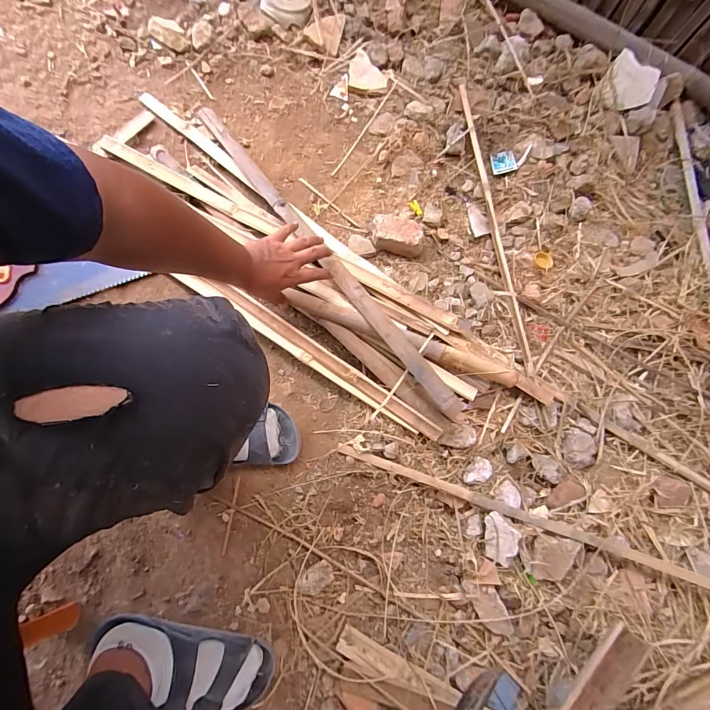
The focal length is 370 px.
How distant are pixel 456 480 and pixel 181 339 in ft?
1.80

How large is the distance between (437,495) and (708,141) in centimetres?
109.5

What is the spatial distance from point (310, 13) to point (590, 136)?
720mm

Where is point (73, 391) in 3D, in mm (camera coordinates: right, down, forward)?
(-185, 24, 244)

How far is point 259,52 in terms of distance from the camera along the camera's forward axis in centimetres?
87.5

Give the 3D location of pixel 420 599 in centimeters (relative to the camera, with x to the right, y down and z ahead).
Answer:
(10.7, 40.0, 60.6)

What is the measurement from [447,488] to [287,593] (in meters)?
0.32

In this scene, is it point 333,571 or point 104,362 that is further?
point 333,571

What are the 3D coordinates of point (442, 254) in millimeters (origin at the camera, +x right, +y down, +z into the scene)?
(184, -211, 780)

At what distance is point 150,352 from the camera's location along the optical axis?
0.25m

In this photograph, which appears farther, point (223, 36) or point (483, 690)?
point (223, 36)

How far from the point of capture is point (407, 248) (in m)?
0.75

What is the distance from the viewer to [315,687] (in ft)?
1.94

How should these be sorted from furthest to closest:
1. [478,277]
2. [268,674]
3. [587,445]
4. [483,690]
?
[478,277] > [587,445] > [268,674] > [483,690]

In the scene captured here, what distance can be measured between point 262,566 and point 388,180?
80.0cm

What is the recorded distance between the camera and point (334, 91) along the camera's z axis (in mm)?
861

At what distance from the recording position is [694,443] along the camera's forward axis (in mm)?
685

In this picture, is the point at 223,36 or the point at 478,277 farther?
the point at 223,36

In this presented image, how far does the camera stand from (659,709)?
542 mm

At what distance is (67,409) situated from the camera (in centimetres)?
24.4

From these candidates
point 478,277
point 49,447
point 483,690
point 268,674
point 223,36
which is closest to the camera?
point 49,447

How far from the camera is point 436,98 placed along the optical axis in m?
0.86

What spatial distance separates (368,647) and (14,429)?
0.59 m
